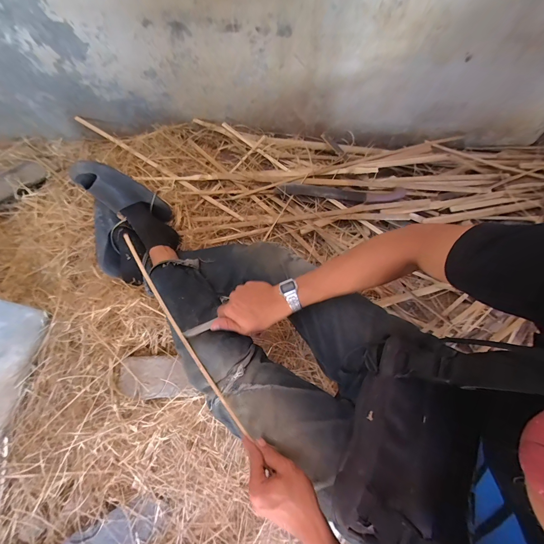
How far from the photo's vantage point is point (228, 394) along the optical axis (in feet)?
1.567

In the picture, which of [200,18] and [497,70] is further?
[497,70]

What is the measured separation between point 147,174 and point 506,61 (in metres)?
1.117

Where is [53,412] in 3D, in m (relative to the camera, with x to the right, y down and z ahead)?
(-0.589, 0.378, 0.749)

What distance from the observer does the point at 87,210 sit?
0.949 m

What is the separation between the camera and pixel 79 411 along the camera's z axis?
0.731 meters

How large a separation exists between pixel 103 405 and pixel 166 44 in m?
0.999

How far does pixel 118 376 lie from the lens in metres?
0.749

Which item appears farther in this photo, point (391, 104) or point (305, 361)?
point (391, 104)

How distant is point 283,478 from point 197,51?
1.025 meters

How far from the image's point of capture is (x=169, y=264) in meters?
0.707

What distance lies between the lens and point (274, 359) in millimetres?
775

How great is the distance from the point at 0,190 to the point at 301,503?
133.5cm

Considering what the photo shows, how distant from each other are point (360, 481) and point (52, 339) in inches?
34.54

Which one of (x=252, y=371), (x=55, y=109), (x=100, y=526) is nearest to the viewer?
(x=252, y=371)

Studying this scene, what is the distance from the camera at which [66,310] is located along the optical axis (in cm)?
83.5

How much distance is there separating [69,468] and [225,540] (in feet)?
1.403

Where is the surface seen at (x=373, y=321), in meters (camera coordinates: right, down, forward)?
(0.196, 0.095, 0.537)

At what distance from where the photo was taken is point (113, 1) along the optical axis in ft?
2.285

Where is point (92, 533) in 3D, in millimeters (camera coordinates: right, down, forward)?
(-430, 627, 666)

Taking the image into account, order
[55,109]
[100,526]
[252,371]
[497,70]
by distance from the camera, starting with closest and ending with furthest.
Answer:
1. [252,371]
2. [100,526]
3. [497,70]
4. [55,109]

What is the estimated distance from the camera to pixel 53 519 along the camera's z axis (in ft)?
2.220

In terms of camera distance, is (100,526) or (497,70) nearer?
(100,526)
